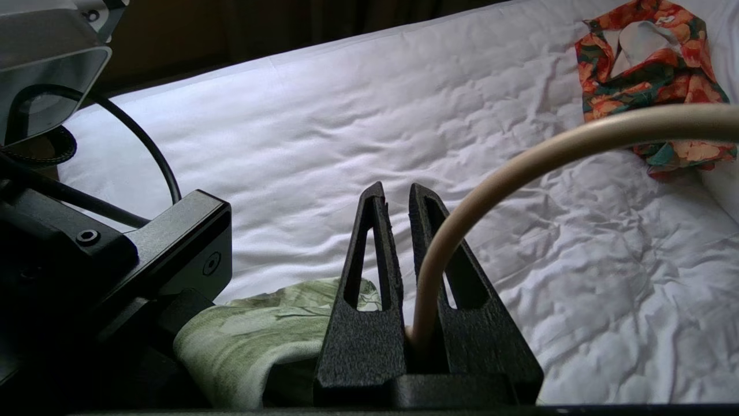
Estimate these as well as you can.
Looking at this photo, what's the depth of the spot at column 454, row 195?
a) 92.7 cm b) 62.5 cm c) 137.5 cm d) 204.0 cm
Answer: b
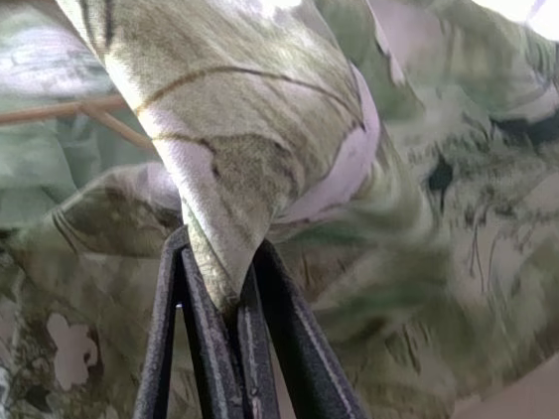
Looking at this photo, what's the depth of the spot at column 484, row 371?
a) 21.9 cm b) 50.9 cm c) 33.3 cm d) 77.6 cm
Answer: c
